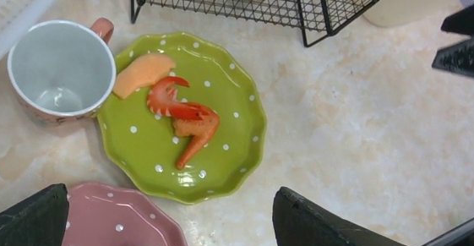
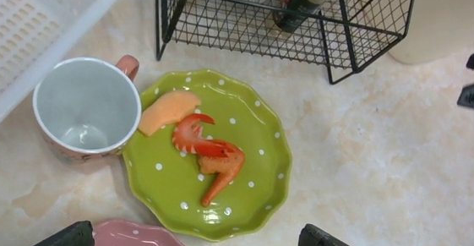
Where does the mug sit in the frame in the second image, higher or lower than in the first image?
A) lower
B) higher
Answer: A
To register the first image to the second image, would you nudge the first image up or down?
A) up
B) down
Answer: B
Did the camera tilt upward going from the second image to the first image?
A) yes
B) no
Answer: B
